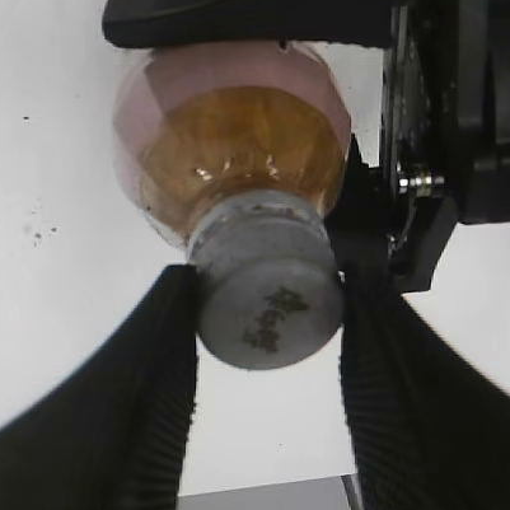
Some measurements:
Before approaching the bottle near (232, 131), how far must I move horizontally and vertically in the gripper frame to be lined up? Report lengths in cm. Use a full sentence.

In the gripper frame, pointing the fingers straight at the bottle near (232, 131) calls for a shift of 0.8cm left and 2.7cm up.

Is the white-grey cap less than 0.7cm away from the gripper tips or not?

No

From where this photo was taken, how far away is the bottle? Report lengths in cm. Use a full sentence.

Seen from the camera, the bottle lies at a depth of 13.8cm.

